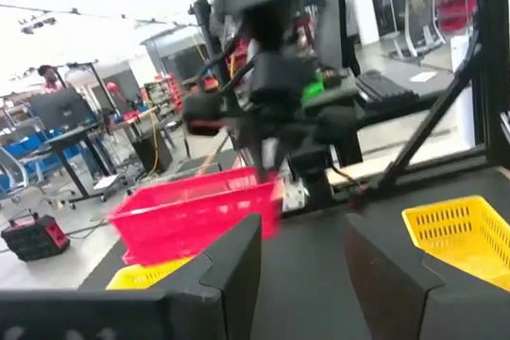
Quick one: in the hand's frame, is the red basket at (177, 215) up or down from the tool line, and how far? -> down: 9.4 cm
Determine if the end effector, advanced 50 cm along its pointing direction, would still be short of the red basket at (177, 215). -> no
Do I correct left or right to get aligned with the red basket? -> left
